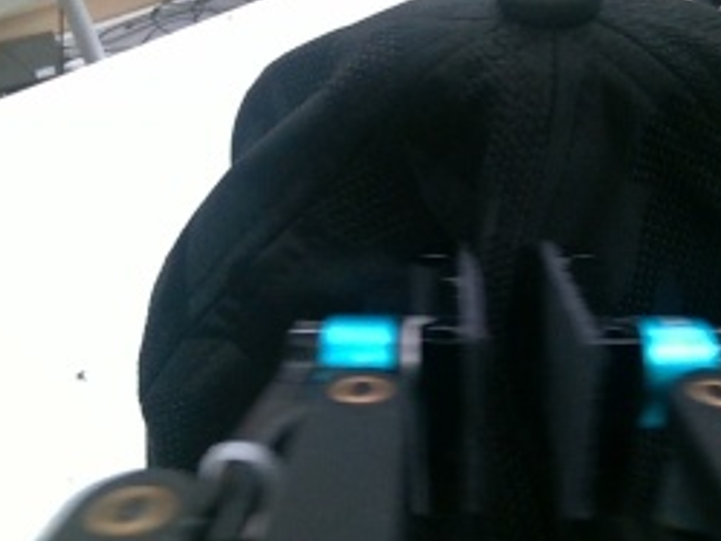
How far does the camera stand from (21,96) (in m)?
0.443

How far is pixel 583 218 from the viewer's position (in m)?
0.098

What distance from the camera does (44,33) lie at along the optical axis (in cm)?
231.7

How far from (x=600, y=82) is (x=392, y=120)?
3.5 centimetres

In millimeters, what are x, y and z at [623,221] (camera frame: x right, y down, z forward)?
(43, -8, 98)

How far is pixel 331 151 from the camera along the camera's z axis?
107mm

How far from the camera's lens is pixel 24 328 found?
0.268 m

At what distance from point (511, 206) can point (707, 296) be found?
0.036 metres

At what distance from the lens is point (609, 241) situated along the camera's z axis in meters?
0.099

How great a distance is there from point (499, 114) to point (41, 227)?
281mm

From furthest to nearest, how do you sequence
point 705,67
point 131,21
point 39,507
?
point 131,21
point 39,507
point 705,67

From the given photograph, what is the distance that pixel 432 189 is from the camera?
105mm

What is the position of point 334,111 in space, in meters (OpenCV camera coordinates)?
(-0.004, -0.026, 0.106)

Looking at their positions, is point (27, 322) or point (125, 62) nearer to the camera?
point (27, 322)

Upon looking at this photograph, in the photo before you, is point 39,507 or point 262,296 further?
point 39,507

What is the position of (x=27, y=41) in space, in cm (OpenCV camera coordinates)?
(-108.8, -75.6, 226.9)

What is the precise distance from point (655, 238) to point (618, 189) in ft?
0.034

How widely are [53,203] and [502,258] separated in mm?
297

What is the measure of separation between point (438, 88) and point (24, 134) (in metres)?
0.365

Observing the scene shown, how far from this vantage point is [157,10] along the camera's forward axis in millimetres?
2574

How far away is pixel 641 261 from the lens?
98 mm

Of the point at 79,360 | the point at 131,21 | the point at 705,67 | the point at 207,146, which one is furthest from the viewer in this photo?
the point at 131,21

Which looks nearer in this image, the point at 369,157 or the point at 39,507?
the point at 369,157
